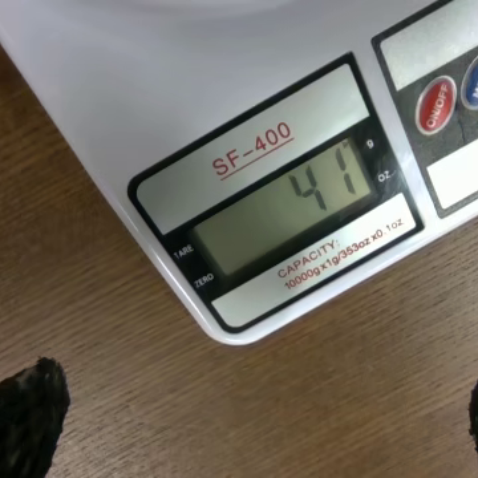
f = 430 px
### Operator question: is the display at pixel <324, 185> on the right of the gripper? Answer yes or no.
Yes.

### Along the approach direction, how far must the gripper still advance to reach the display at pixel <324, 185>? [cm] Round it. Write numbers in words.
Four centimetres.

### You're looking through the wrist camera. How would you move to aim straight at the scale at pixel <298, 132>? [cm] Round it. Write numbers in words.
Right by one centimetre, up by five centimetres.

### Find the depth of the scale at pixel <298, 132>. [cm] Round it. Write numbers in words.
Eleven centimetres.

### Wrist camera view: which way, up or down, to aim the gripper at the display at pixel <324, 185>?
Up.

